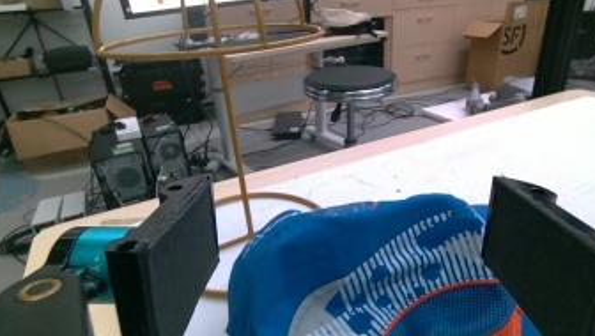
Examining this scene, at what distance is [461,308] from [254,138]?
2.245 meters

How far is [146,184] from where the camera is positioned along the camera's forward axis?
56.89 inches

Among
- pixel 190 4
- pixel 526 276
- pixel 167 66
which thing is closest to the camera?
pixel 526 276

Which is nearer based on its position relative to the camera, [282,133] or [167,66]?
[282,133]

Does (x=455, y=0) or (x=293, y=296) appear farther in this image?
(x=455, y=0)

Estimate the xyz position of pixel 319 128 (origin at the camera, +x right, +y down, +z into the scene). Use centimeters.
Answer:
(13.0, -22.9, 221.9)

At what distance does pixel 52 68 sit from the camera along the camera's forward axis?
242.3 cm

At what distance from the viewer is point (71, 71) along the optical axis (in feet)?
8.134

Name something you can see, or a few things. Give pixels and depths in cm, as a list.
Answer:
- blue cap (381, 294): 18.2 cm

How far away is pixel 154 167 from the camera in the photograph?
5.244ft

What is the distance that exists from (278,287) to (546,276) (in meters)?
0.123

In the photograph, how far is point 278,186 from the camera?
0.440 metres

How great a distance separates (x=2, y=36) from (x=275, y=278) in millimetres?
3268

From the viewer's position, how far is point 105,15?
2.529m

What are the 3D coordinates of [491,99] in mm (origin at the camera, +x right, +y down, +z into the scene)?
(1255, -441, 2437)

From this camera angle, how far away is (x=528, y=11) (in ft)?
8.749

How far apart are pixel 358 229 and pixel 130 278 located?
5.15 inches

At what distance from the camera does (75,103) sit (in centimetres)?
244.9
